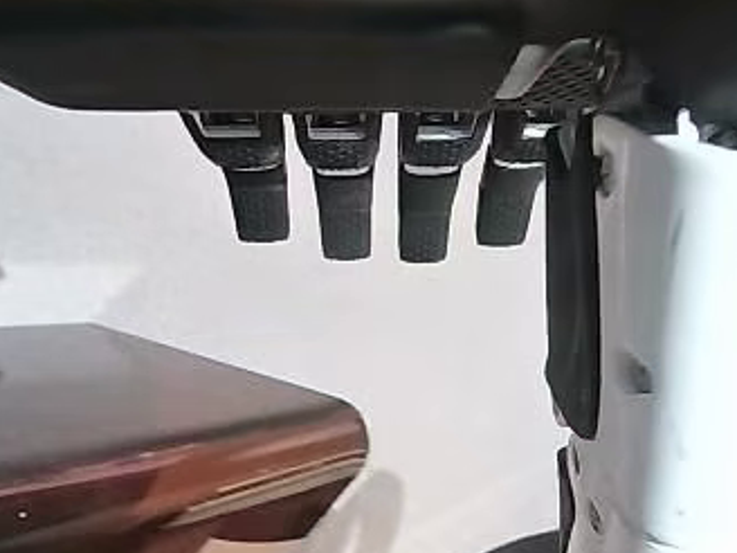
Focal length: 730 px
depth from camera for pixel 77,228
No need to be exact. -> The camera is 75 centimetres from pixel 77,228.
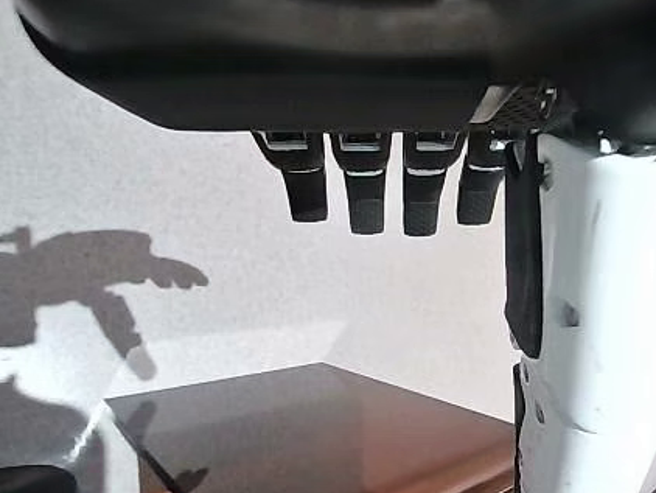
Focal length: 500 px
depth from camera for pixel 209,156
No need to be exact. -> The camera is 72 centimetres from pixel 209,156.
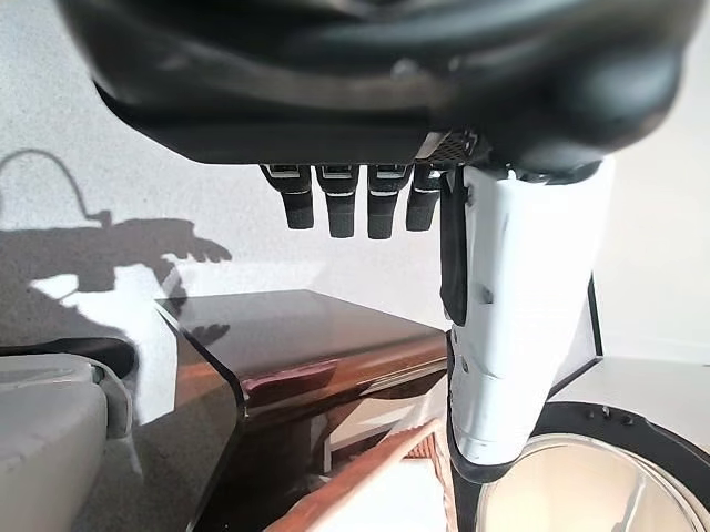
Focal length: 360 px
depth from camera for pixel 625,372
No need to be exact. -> The camera is 154 centimetres from pixel 625,372.
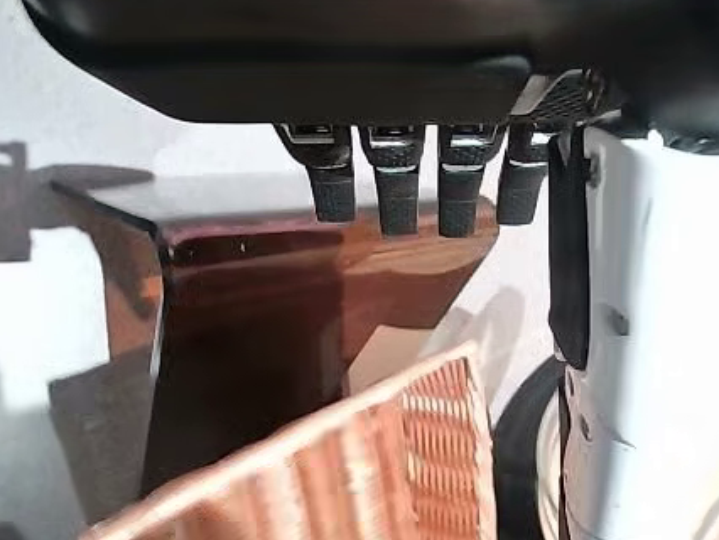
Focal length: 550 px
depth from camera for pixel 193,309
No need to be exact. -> The camera is 35 centimetres from pixel 193,309.
